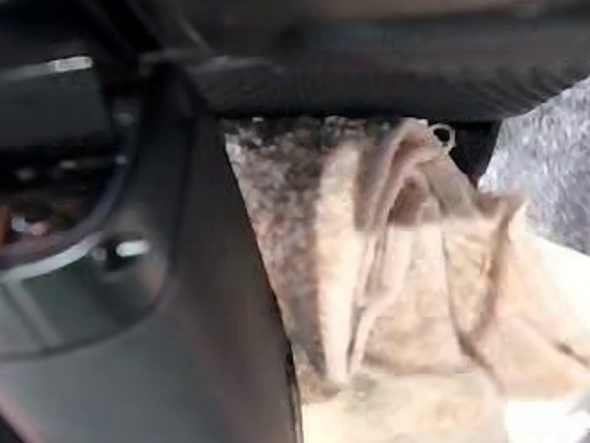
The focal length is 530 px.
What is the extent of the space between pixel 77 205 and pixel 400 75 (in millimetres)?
69

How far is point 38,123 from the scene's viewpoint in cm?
5.9

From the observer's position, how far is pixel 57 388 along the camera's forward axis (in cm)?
6.6

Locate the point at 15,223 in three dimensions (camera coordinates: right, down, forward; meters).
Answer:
(-0.030, 0.000, 0.060)

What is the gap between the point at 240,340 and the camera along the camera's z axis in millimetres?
80

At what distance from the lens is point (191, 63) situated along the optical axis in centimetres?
6.5

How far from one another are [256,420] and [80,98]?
57mm

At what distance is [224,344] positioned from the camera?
75mm

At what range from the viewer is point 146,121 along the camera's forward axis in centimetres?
6.0

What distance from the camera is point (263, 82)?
11.0 cm

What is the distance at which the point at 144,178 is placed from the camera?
5.8 cm

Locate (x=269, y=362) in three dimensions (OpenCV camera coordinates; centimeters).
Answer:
(-0.4, 2.4, 9.2)

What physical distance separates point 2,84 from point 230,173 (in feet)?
0.104

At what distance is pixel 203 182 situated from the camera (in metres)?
0.069

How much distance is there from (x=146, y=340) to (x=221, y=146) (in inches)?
1.13

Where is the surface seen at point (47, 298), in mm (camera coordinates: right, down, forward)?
(-25, 8, 57)

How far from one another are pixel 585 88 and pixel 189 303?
566 mm
